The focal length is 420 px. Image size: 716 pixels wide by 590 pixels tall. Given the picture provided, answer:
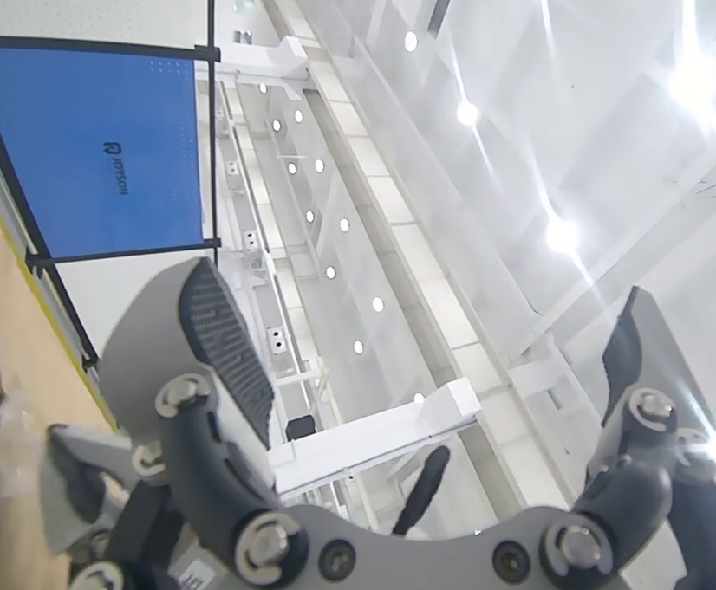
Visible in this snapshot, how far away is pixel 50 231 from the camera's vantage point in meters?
2.76

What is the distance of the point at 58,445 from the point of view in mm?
186

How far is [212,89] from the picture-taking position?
2.35 m

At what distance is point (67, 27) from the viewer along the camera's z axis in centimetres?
188.5

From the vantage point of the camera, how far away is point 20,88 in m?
2.04

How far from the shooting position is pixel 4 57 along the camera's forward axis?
191.2 cm

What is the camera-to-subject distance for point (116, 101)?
222.0 centimetres

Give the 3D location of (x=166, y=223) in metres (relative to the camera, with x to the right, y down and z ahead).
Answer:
(-1.290, -0.487, 2.984)

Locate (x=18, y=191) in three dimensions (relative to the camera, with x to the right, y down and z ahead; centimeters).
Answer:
(-187.1, -57.5, 246.9)

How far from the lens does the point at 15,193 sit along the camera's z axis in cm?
247.3

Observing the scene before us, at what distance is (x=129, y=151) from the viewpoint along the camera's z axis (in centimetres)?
247.3
